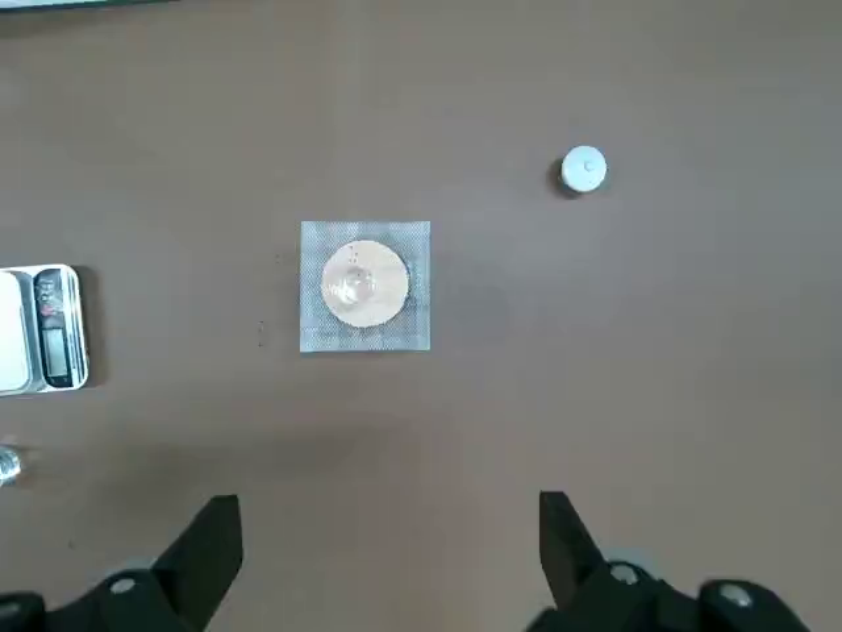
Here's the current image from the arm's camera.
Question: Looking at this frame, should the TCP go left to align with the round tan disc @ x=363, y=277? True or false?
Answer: true

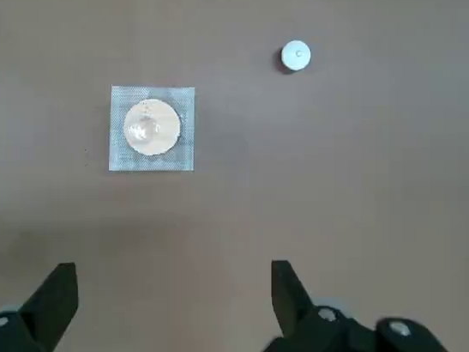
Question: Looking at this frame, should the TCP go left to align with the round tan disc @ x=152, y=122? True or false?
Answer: true

